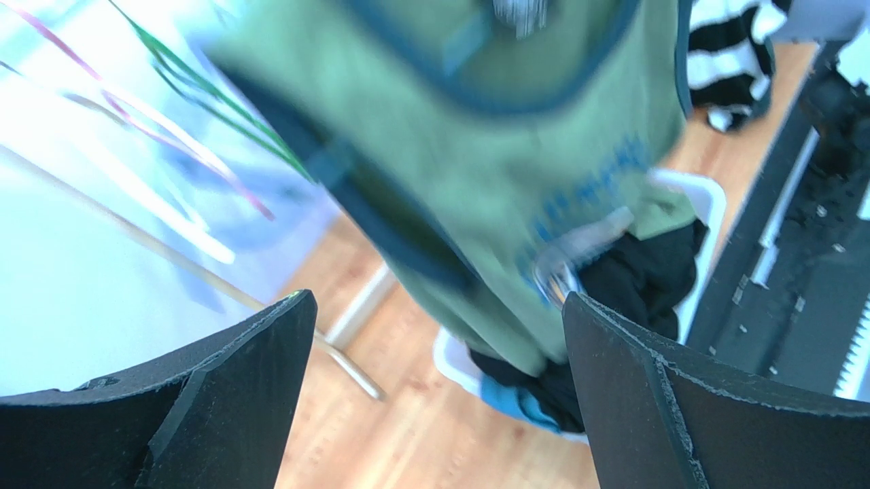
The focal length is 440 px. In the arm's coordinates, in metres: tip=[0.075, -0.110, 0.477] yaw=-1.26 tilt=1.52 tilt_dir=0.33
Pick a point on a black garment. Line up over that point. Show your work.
Black garment: at (641, 276)
Where the gripper would land: below the picture
Offset right in the picture ≈ 0.076 m
Offset up in the picture ≈ 0.180 m
Picture right, in the arm's axes = (cos(yaw), sin(yaw)) = (cos(-1.26), sin(-1.26)) = (0.306, -0.952)
Picture up, in the arm's axes = (-sin(yaw), cos(yaw)) = (0.952, 0.306)
Move = offset right × picture right + offset up × picture up = 0.076 × (0.306, -0.952) + 0.180 × (0.952, 0.306) = (0.195, -0.017) m
New position = tip + move = (0.075, -0.110) + (0.195, -0.017) = (0.270, -0.127) m
Distance to move = √(0.195² + (-0.017)²) = 0.196 m
Lined up before the move (within 0.02 m)? 0.196 ≥ 0.02, so no
